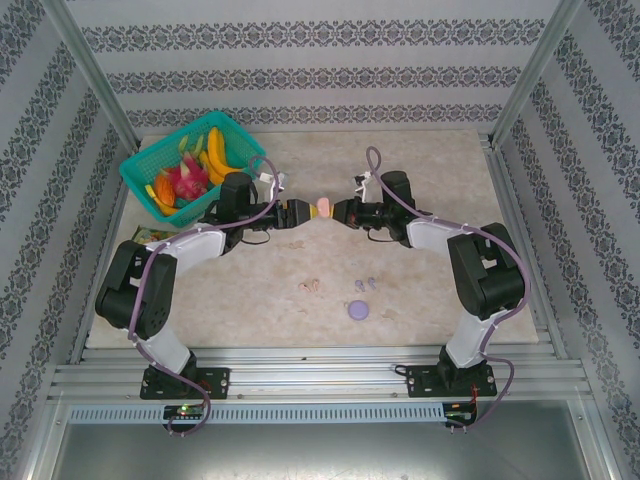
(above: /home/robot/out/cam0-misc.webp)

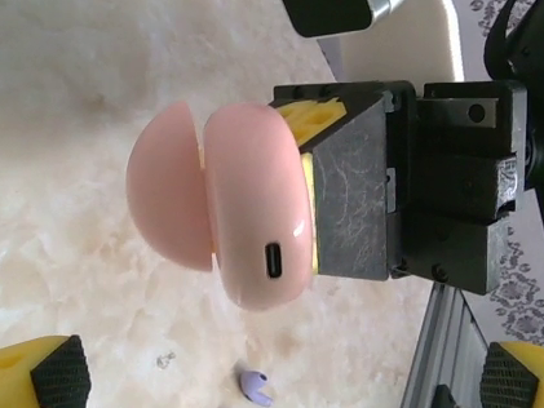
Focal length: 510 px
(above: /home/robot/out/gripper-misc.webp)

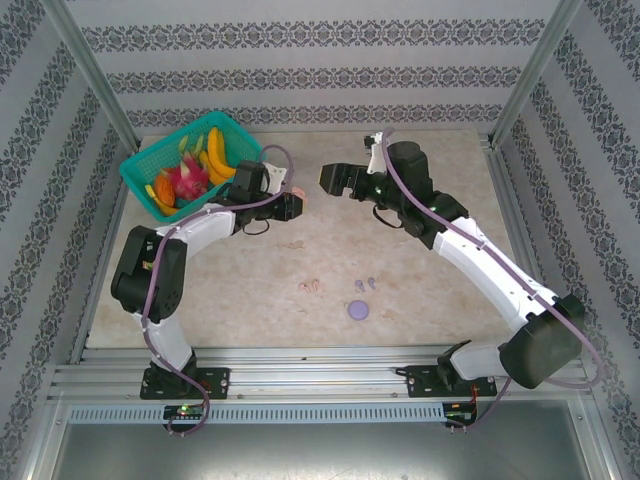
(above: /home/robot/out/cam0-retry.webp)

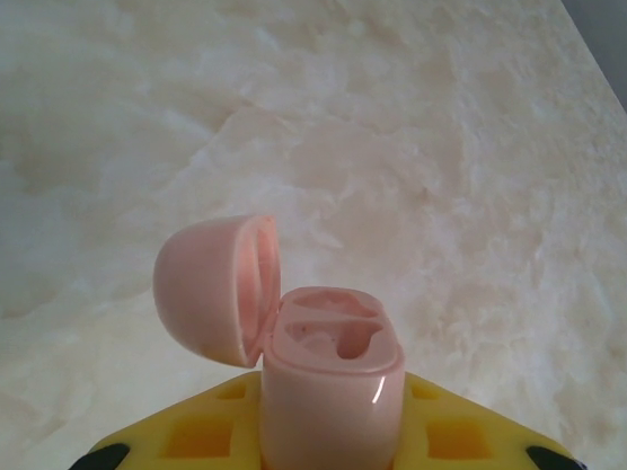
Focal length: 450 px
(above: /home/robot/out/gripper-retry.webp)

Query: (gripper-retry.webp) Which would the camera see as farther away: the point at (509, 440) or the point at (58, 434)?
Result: the point at (58, 434)
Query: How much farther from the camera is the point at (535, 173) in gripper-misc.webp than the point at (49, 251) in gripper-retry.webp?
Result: 44 millimetres
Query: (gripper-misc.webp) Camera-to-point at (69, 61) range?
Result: 293 millimetres
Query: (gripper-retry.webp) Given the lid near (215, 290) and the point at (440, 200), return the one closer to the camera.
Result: the lid near (215, 290)
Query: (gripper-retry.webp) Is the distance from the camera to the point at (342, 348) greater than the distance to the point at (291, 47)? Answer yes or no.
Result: no
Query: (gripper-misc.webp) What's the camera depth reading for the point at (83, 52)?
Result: 304 millimetres
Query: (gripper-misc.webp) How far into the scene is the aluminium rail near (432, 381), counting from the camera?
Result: 566 millimetres
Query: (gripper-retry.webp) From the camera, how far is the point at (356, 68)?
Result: 302 millimetres
